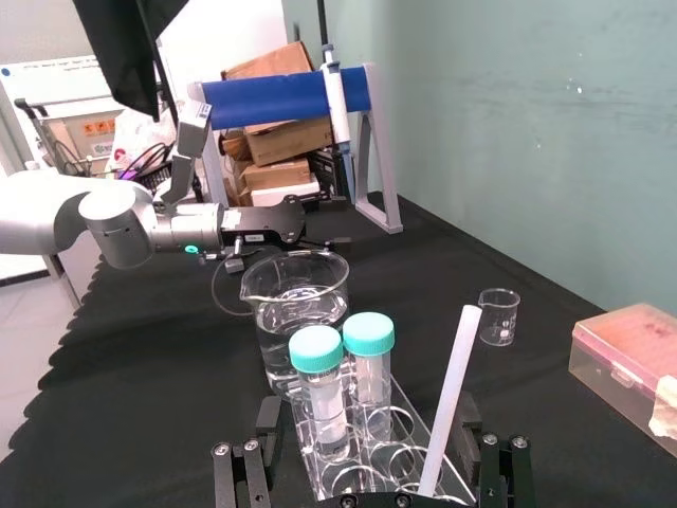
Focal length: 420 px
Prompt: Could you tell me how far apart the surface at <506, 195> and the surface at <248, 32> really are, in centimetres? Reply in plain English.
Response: A string stretched from the surface at <506, 195> to the surface at <248, 32> would measure 211.1 centimetres.

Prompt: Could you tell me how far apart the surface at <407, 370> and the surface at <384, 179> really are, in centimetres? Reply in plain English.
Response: A string stretched from the surface at <407, 370> to the surface at <384, 179> would measure 37.4 centimetres.

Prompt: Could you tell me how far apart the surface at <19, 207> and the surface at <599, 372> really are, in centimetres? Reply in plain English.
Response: A string stretched from the surface at <19, 207> to the surface at <599, 372> would measure 60.1 centimetres.

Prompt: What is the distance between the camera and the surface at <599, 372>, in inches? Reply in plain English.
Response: In camera coordinates, the surface at <599, 372> has a depth of 14.0 inches.

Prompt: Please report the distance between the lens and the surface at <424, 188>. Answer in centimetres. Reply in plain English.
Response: The range from the camera to the surface at <424, 188> is 136.8 centimetres.

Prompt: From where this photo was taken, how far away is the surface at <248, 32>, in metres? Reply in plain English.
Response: The estimated depth of the surface at <248, 32> from the camera is 2.454 metres.

